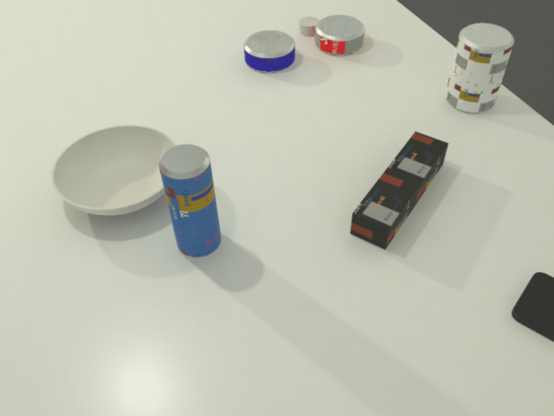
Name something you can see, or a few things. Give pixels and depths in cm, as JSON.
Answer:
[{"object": "can", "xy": [339, 35], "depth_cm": 93.2}, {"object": "box", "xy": [398, 190], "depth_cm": 67.0}]

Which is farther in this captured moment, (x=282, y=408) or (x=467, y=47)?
(x=467, y=47)

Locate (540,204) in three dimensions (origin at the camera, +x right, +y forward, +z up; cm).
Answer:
(33.2, 70.2, 0.5)

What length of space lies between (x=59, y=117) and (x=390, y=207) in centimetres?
52.4

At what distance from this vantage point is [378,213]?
64.4cm

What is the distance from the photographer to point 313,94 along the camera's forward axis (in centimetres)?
87.7

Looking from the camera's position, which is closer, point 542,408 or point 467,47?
point 542,408

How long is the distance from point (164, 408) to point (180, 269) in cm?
16.6

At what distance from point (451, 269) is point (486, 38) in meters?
0.346

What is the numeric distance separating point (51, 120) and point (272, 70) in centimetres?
35.3

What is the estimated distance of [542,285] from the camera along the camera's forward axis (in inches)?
23.88

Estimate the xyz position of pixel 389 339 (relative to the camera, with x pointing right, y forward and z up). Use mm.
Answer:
(116, 574, -135)

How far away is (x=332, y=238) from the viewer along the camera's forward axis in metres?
0.670

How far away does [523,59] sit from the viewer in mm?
2644

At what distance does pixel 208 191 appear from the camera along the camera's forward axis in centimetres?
58.9

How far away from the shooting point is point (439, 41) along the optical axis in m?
0.979

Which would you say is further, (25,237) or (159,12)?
(159,12)

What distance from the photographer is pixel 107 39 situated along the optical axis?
100.8 centimetres
